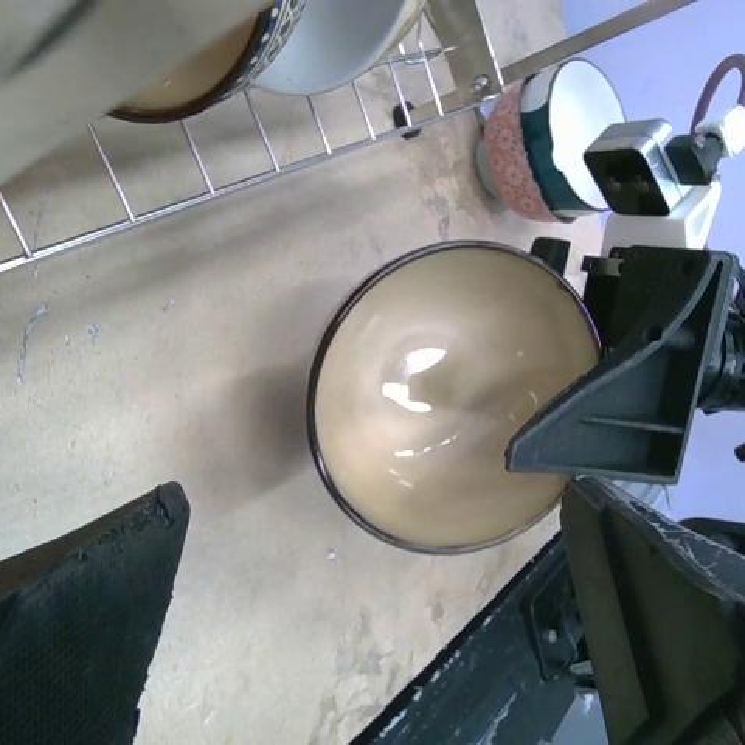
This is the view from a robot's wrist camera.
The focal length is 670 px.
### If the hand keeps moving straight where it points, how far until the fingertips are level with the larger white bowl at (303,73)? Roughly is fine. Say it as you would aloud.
Seventeen centimetres

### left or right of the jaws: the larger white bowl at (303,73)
Left

